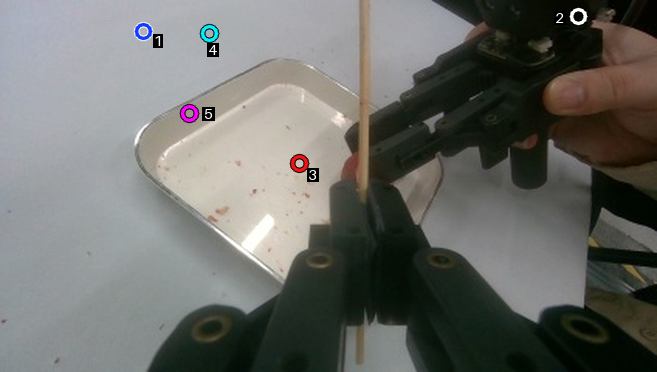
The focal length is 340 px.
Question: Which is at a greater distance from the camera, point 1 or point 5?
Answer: point 1

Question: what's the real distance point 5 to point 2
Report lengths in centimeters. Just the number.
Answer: 21.6

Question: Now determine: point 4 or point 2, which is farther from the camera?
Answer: point 4

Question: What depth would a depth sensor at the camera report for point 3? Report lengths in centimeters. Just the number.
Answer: 21.6

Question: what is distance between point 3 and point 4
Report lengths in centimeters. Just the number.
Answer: 14.9

